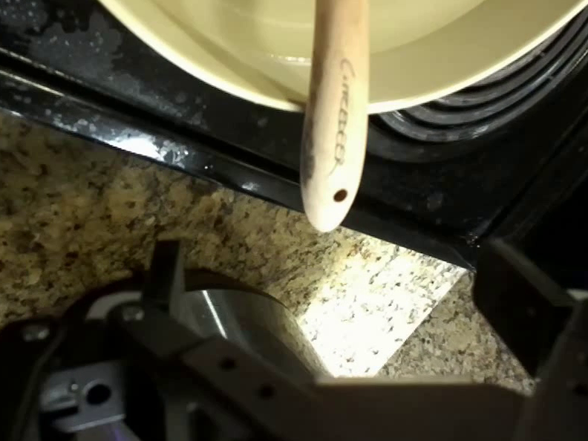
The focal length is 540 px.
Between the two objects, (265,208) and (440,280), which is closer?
(265,208)

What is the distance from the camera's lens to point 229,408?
8.3cm

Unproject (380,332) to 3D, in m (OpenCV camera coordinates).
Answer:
(0.087, 0.114, 0.575)

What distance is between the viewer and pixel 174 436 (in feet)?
0.324

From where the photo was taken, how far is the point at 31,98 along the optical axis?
20.6 centimetres

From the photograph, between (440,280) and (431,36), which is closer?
(431,36)

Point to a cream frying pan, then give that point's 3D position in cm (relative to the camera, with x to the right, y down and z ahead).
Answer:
[444,71], at (6.2, -6.2, 23.5)

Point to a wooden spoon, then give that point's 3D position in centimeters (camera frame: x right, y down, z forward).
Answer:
(336,86), at (1.4, -4.4, 18.1)

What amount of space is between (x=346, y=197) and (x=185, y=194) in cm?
17.3

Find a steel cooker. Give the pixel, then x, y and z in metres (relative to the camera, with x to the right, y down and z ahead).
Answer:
[243, 324], at (-0.032, 0.065, 0.341)

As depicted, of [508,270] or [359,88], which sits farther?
[359,88]

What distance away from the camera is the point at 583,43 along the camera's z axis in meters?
0.346

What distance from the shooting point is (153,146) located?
0.247m

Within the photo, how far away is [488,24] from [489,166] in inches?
6.47

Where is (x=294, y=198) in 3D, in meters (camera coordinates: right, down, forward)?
(0.000, -0.013, 0.312)

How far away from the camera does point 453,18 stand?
9.97 inches

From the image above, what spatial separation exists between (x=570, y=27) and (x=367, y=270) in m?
0.248

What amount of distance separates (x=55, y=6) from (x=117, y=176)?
132mm

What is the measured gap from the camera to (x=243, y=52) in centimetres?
20.3

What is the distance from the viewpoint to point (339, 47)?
0.576ft
